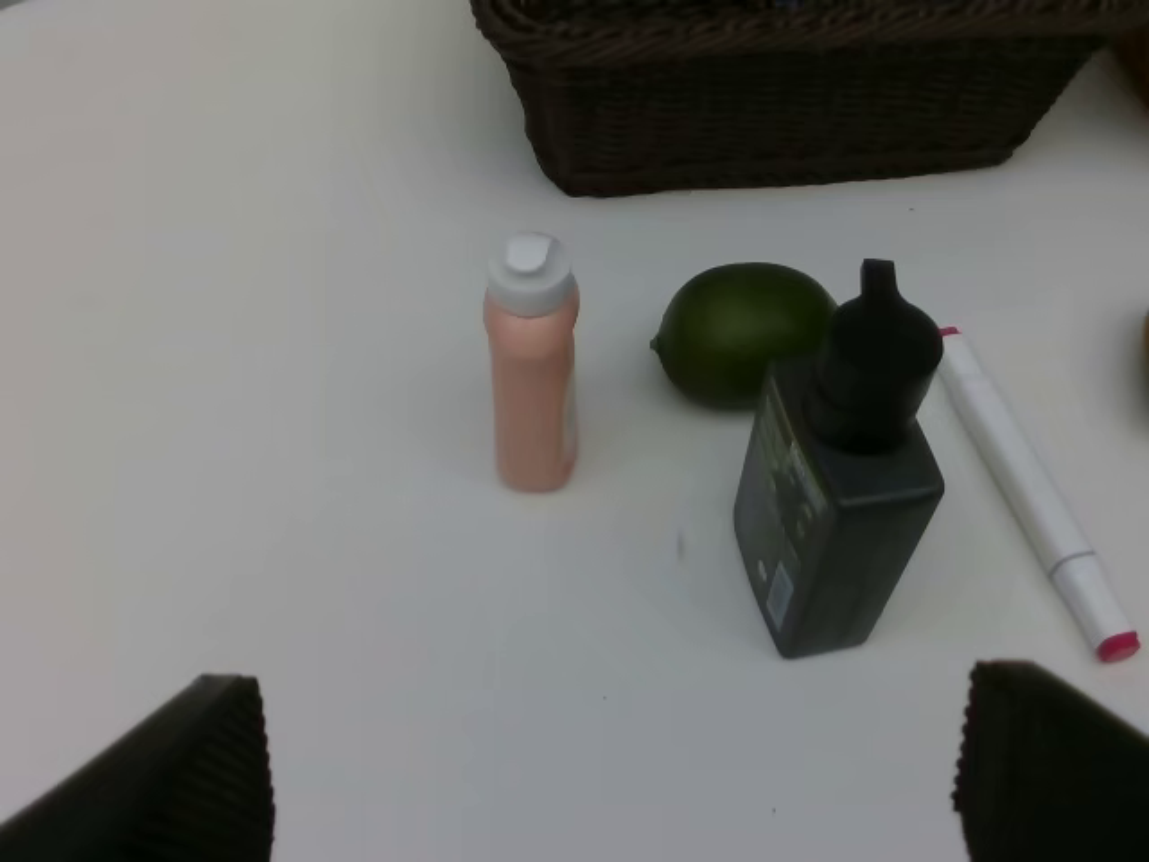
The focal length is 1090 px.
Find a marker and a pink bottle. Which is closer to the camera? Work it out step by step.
Marker: pixel (1034, 487), depth ≈ 42.7 cm
Pink bottle: pixel (535, 387), depth ≈ 38.1 cm
Depths: 38.1 < 42.7
Closer: pink bottle
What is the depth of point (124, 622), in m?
0.400
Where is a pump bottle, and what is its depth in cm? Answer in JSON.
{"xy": [839, 487], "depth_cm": 30.9}
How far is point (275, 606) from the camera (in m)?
0.405
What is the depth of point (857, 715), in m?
0.383
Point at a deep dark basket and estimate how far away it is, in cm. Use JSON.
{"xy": [790, 128], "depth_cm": 51.0}
